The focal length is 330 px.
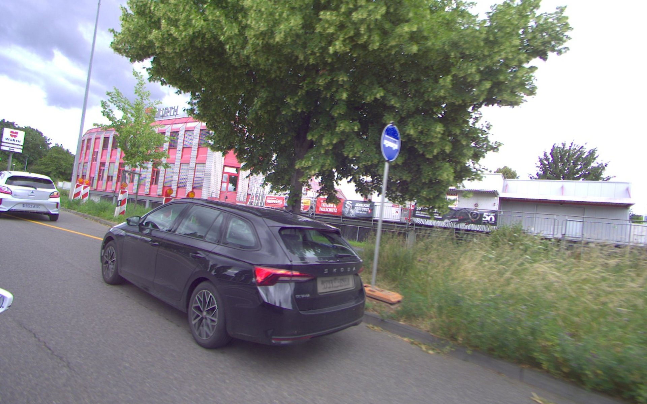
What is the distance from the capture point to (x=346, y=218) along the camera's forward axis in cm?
1969

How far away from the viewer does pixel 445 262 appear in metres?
6.27

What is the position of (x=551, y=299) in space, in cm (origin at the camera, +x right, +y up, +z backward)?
(282, -106, -414)

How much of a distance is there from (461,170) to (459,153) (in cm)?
42

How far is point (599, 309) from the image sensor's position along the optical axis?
12.3 feet

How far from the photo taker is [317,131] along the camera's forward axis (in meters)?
6.50

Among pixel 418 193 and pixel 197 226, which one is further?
pixel 418 193

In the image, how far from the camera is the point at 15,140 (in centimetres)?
5134

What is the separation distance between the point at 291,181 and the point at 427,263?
399cm

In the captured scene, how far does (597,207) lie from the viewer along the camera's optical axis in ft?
104

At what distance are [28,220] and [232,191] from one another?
667 inches

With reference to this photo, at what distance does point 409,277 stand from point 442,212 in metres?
1.68

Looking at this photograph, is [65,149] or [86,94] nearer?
[86,94]

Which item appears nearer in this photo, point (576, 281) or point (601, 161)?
point (576, 281)

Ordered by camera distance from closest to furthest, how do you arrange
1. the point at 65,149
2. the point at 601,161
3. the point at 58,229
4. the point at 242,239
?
the point at 242,239
the point at 58,229
the point at 601,161
the point at 65,149

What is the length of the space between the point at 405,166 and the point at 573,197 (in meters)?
31.4

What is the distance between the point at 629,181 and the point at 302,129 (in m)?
36.0

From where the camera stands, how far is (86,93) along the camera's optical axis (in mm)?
17734

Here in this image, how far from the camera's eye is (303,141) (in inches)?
343

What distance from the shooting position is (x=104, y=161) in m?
36.5

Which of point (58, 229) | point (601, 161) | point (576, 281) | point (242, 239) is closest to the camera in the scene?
point (242, 239)

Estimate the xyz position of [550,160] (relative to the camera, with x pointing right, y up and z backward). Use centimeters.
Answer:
(3332, 719, -4911)

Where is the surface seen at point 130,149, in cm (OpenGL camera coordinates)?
(-861, 262, -1470)
